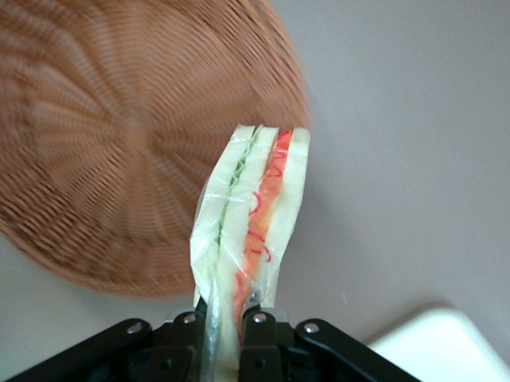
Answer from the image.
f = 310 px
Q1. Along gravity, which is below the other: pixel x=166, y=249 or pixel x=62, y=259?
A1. pixel x=166, y=249

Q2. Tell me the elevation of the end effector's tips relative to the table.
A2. 0.15 m

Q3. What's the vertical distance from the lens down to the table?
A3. 0.29 m

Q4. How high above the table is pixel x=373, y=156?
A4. 0.00 m

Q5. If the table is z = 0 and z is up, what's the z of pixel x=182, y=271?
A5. 0.04 m

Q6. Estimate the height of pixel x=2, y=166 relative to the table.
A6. 0.04 m

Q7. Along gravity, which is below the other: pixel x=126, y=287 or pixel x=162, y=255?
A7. pixel x=162, y=255

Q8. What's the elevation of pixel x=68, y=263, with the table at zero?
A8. 0.05 m

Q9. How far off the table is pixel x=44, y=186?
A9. 0.02 m

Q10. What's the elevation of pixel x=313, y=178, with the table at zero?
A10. 0.00 m

